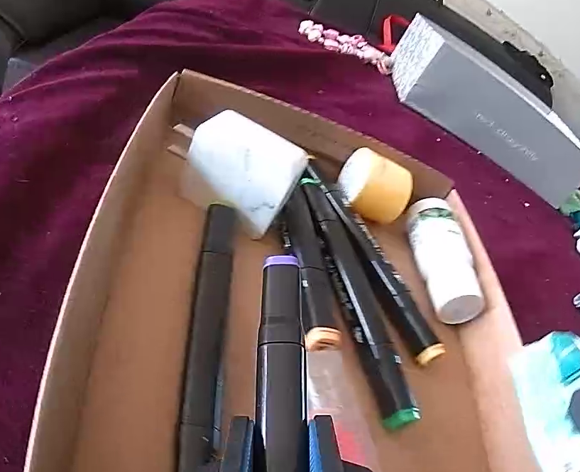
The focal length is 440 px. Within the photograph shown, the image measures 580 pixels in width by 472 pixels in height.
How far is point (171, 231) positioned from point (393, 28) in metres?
1.362

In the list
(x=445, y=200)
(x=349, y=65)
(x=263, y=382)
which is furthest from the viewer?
(x=349, y=65)

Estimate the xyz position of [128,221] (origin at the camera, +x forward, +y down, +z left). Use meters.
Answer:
(0.180, -0.008, 0.069)

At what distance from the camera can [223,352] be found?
0.151 meters

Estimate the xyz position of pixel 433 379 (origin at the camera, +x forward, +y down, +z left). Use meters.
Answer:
(0.200, 0.069, -0.072)

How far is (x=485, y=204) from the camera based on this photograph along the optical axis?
40.9 cm

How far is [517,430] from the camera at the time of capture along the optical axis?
0.176 m

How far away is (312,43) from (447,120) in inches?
7.48

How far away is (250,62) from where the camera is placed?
348 mm

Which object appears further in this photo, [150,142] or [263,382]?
[150,142]

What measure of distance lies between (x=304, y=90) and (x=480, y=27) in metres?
1.522

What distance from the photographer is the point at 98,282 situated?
0.138m

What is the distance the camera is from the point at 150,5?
1.191 meters

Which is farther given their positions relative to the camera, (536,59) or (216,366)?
(536,59)

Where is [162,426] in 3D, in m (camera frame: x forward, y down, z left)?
(0.128, 0.061, 0.042)

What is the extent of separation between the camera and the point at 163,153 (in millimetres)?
226

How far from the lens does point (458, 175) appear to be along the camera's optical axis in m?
0.422

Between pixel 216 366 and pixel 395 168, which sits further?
pixel 395 168

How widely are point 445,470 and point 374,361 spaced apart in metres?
0.062

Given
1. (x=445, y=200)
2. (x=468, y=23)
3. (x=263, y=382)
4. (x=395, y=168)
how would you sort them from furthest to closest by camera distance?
(x=468, y=23) > (x=445, y=200) > (x=395, y=168) > (x=263, y=382)

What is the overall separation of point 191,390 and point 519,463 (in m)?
0.158

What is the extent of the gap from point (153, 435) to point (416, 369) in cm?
13.0

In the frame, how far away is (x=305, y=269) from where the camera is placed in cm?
18.9
